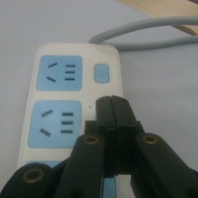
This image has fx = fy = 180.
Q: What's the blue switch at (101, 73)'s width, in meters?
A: Something like 0.011m.
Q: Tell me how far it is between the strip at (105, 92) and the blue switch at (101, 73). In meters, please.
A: Around 0.017m.
